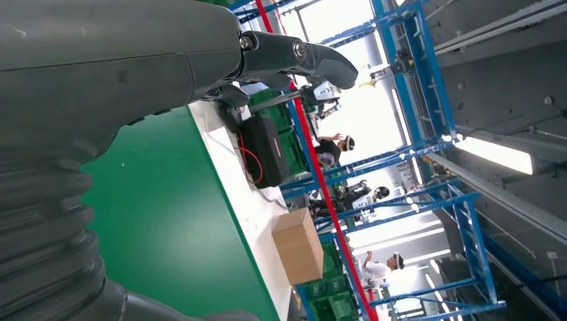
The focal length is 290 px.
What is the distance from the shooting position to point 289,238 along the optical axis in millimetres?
959

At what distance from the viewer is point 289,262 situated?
3.156 feet
